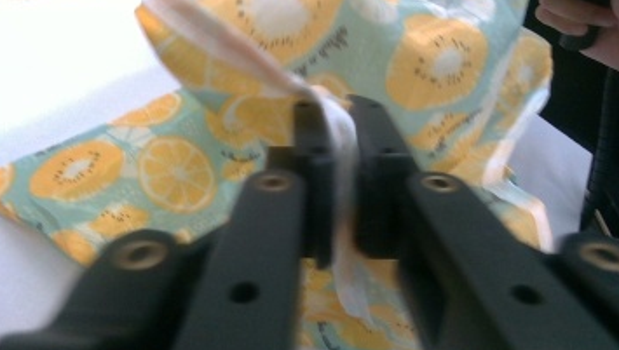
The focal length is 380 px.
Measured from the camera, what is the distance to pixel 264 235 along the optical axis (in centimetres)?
6.4

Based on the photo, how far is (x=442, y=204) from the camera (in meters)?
0.071

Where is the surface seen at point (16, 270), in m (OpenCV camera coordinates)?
(-0.150, 0.049, 0.194)

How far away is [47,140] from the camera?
0.241m

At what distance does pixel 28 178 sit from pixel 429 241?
223 millimetres

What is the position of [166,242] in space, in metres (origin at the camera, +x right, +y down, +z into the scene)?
(-0.024, 0.011, 0.064)

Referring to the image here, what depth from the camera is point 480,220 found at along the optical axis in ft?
0.217

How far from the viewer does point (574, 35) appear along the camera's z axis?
29.0cm

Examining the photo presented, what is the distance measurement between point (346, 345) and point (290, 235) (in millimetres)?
180

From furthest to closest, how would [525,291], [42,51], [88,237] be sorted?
[42,51] → [88,237] → [525,291]

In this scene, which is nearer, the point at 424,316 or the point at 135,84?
the point at 424,316

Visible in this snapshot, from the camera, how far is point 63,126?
9.85 inches

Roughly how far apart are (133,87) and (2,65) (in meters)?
0.085

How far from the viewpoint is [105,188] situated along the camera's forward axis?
0.210 m

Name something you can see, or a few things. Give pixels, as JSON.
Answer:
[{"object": "white hem", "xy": [340, 141]}]

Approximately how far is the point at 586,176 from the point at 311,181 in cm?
49.9

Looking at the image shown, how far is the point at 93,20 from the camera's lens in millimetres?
318

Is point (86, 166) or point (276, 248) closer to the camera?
point (276, 248)
